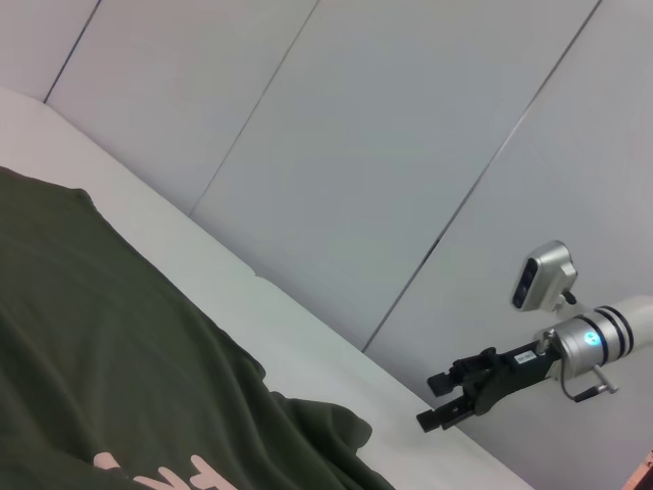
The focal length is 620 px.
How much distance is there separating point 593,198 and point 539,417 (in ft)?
1.02

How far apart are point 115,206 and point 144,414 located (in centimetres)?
48.6

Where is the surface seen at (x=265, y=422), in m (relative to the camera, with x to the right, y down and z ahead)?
(-0.044, 0.142, 0.510)

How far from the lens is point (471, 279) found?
2.982ft

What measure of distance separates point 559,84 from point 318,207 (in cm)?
39.4

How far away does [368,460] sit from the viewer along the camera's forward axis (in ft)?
1.93

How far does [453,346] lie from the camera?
2.998ft

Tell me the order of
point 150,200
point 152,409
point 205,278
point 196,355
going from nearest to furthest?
point 152,409 < point 196,355 < point 205,278 < point 150,200

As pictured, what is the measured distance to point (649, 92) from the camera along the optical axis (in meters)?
0.84

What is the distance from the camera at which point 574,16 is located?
0.87 metres

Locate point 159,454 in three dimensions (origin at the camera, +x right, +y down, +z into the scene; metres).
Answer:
(-0.103, 0.133, 0.403)

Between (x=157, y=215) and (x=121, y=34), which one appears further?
(x=121, y=34)

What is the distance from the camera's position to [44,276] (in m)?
0.54

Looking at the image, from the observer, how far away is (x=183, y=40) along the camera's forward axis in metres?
1.10

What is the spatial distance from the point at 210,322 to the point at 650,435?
600 millimetres

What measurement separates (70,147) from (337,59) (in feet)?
1.48

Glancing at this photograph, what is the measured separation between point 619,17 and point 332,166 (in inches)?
17.80

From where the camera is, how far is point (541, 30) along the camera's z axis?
0.89 m

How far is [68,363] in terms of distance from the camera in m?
0.44

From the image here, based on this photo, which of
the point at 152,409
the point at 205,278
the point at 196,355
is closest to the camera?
the point at 152,409

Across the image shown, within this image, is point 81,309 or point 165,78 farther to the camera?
point 165,78

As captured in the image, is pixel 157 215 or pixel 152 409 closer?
pixel 152 409

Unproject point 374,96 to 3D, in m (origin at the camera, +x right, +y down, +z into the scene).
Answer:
(0.086, -0.239, 0.974)
